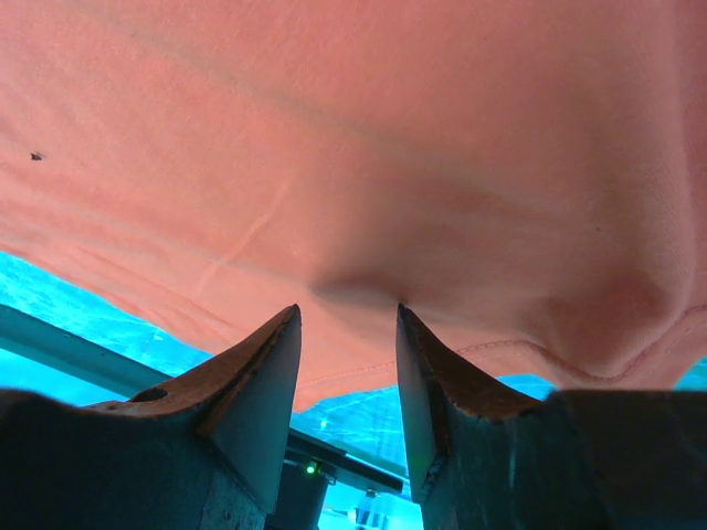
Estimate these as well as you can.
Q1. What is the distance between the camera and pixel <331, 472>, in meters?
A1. The camera sees pixel <331, 472> at a depth of 0.393 m.

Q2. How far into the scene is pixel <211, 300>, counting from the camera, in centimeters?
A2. In this image, the depth of pixel <211, 300> is roughly 19.1 cm.

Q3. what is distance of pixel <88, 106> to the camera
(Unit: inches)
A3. The camera sees pixel <88, 106> at a depth of 4.4 in.

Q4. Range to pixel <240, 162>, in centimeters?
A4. The distance between the lens and pixel <240, 162> is 11.5 cm.

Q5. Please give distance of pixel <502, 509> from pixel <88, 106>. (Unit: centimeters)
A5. Pixel <88, 106> lies at a distance from pixel <502, 509> of about 12.8 cm.

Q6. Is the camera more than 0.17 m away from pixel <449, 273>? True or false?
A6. false

